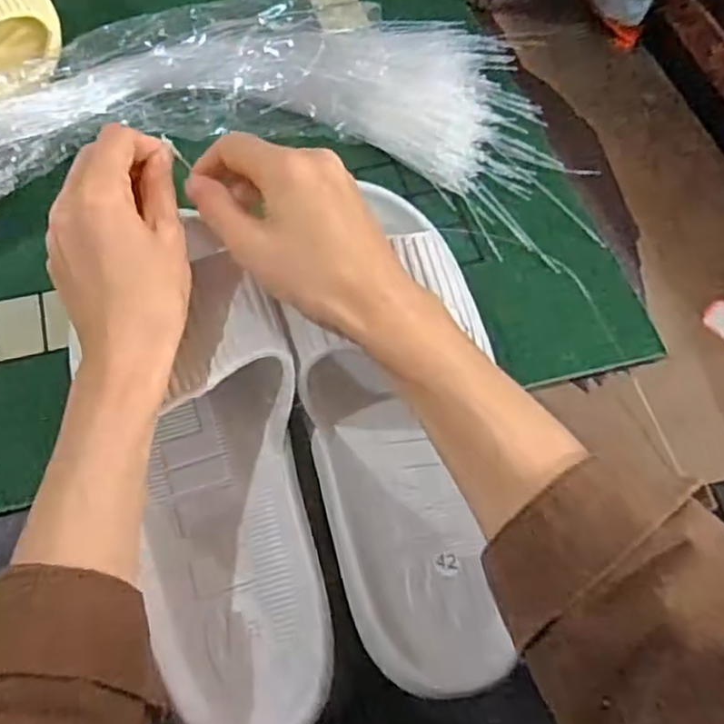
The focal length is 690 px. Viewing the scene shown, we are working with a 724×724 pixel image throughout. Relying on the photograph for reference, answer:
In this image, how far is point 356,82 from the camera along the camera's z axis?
0.44 m

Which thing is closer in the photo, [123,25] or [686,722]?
[686,722]

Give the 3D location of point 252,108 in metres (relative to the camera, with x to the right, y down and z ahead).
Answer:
(-0.071, -0.166, 0.431)

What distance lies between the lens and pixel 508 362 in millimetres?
449

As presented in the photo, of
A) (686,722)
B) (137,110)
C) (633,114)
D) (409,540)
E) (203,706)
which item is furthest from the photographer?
(633,114)

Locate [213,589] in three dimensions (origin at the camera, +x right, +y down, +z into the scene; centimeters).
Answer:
(-7.4, 10.7, 34.7)

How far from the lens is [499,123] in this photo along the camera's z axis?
46.1 cm

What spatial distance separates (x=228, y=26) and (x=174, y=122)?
0.240ft

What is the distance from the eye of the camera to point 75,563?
10.83 inches

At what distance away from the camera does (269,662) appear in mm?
338

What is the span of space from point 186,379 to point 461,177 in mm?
235

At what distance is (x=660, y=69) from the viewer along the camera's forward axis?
556 mm

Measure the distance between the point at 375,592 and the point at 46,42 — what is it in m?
0.42

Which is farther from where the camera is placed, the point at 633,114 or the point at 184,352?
the point at 633,114

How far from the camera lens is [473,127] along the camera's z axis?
1.504 feet

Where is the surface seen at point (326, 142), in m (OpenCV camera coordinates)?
(-0.024, -0.146, 0.446)

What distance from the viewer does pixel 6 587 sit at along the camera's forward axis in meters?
0.27

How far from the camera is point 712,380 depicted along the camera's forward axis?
0.45 meters

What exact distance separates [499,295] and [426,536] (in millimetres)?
160

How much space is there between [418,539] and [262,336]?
0.417 feet

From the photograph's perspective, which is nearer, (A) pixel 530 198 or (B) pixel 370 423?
(B) pixel 370 423

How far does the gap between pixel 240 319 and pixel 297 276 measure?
4.6 cm

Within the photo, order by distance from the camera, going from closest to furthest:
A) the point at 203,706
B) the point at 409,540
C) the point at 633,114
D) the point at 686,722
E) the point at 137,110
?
the point at 686,722 < the point at 203,706 < the point at 409,540 < the point at 137,110 < the point at 633,114
